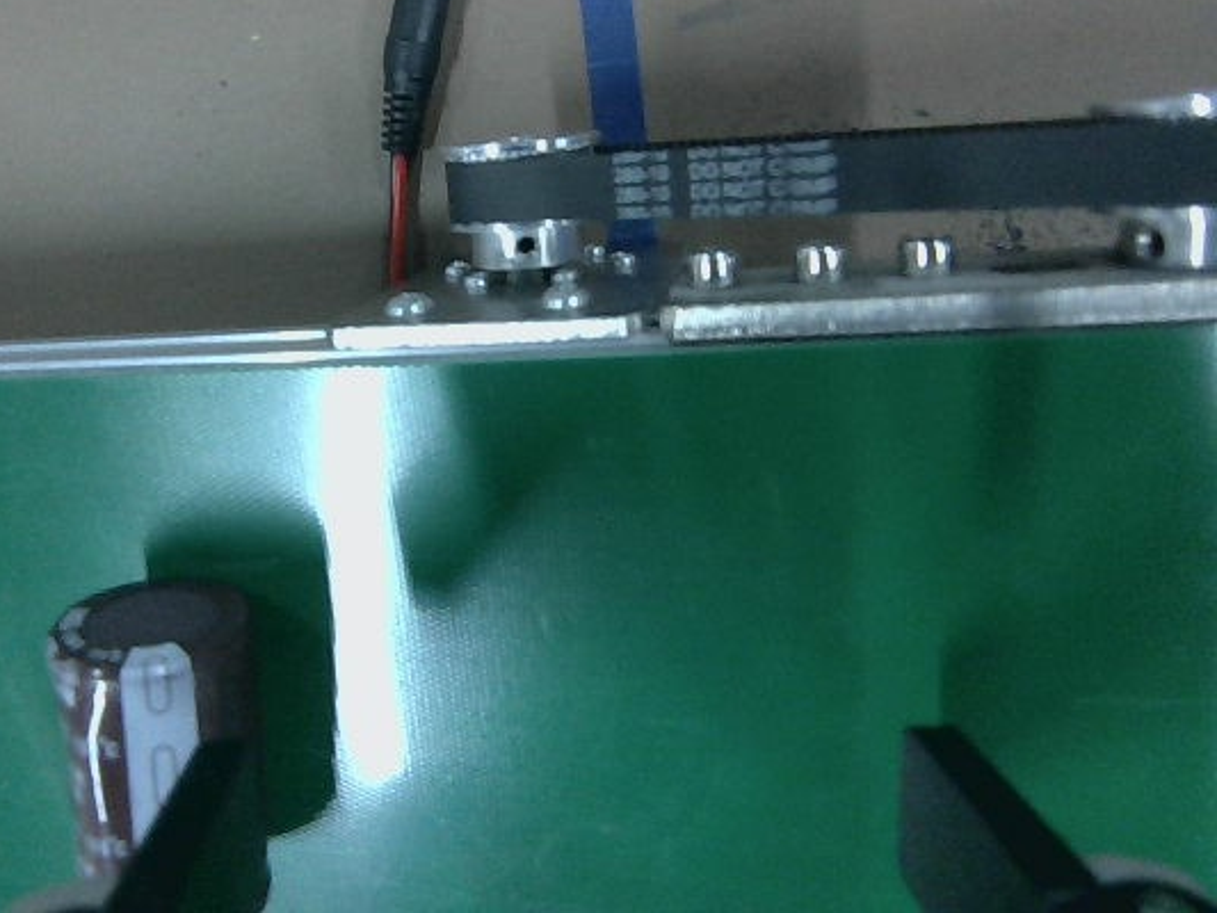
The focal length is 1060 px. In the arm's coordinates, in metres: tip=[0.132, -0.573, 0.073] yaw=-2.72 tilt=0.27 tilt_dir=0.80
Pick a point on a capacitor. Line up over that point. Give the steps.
Capacitor: pixel (149, 656)
Going straight down, the gripper lands at: (578, 734)
Error right in the picture ≈ -0.060 m
Error up in the picture ≈ 0.017 m
Picture right, in the arm's axes = (cos(yaw), sin(yaw)) = (cos(-2.72), sin(-2.72)) = (-0.912, -0.409)
Picture up, in the arm's axes = (-sin(yaw), cos(yaw)) = (0.409, -0.912)
Move = error right * picture right + error up * picture up = -0.060 * (-0.912, -0.409) + 0.017 * (0.409, -0.912) = (0.062, 0.009) m
Goal = tip + move = (0.132, -0.573) + (0.062, 0.009) = (0.194, -0.564) m
Length of the move = sqrt(0.062^2 + 0.009^2) = 0.063 m
Lined up already (within 0.02 m)? 0.063 >= 0.02, so no
